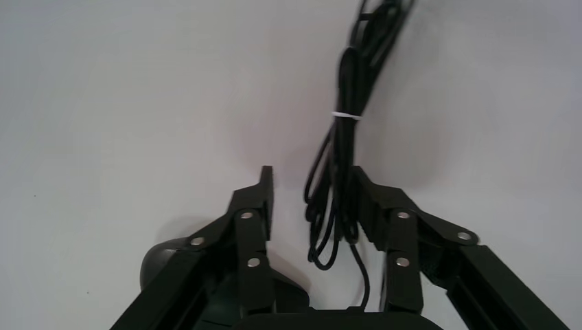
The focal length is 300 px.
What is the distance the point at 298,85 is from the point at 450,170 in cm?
8.6

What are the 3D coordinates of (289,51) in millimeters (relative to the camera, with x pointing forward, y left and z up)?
(150, 1, 59)

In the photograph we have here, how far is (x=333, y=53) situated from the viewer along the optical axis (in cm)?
14.5

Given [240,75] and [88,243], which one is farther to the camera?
[88,243]

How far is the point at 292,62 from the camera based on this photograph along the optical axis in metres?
0.151

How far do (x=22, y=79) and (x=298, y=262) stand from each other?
0.701 ft

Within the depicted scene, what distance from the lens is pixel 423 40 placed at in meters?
0.137

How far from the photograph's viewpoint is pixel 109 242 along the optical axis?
0.672 feet

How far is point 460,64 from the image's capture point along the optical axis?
0.441 feet

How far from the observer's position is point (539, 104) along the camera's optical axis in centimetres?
13.0

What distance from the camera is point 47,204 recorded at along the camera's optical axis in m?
0.211

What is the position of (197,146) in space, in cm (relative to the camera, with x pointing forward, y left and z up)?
(17.3, 5.5, 1.3)

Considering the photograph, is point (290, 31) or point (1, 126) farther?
point (1, 126)

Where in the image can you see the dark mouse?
(160,257)

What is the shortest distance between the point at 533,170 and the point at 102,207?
0.248 meters

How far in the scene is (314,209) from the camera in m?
0.163
